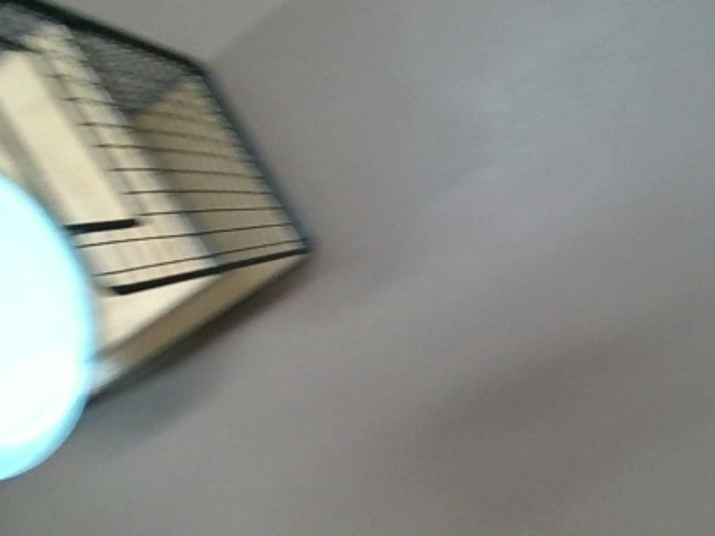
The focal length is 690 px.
How far does the point at (64, 467) lie from the point of view of this shot? (Unit: centimeters) Format: JSON
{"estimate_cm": 60.8}
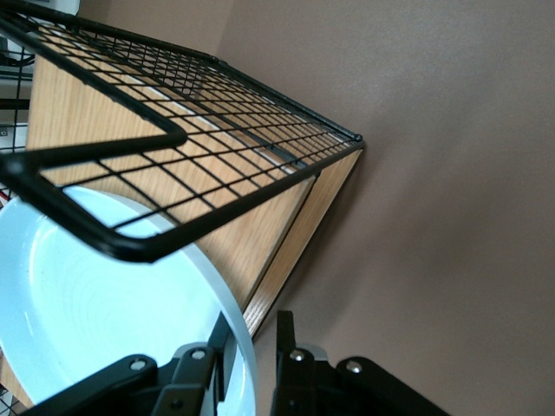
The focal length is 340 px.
How far does the point at (77, 137) lie from the point of view of this shot? (Unit: centimeters) Format: JSON
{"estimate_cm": 17.4}
